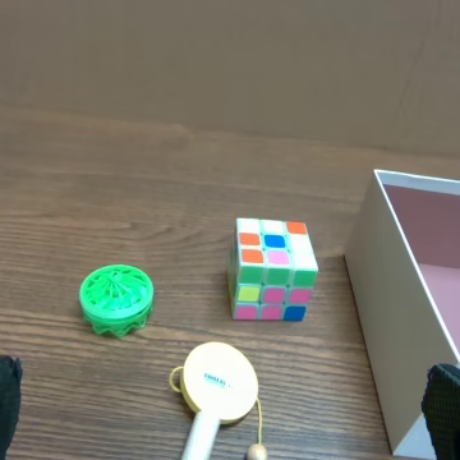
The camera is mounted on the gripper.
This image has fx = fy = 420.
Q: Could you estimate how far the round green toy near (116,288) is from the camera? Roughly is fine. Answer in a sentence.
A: Its depth is about 12 in.
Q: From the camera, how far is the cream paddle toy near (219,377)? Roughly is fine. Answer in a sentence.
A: The depth is 10 in.
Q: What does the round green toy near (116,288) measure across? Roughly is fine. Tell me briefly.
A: Somewhere near 2 in.
